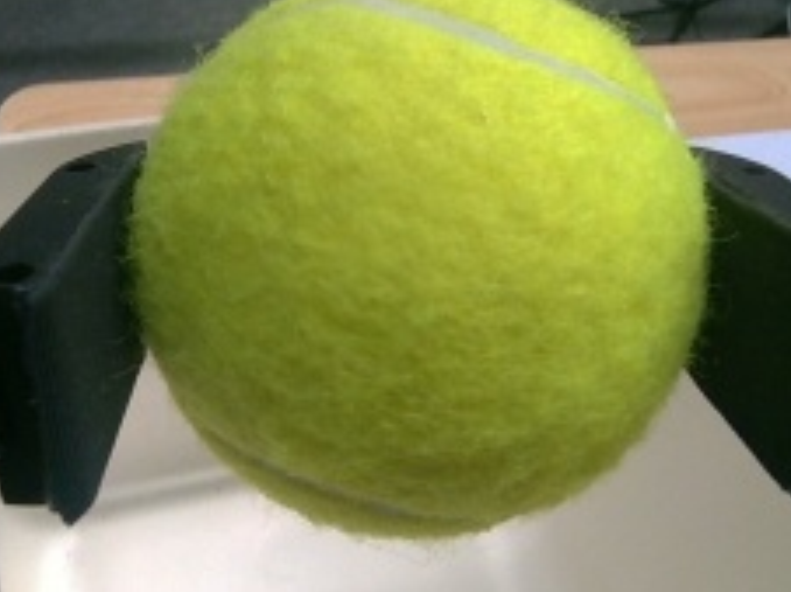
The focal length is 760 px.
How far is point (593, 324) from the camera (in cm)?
7.9
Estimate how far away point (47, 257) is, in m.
0.080
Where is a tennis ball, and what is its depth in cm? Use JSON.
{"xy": [421, 211], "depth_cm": 7.6}
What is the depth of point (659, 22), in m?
1.688
